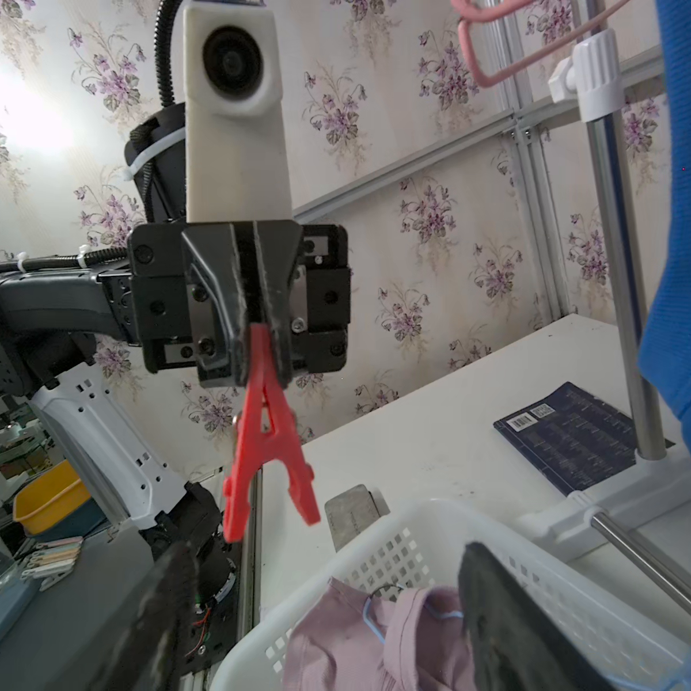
The sideways and vertical offset from the gripper's axis to the red clothespin is 15 mm left and 3 mm up.
In the pointing direction, the distance still to close between the jaws and the red clothespin is 39 mm.
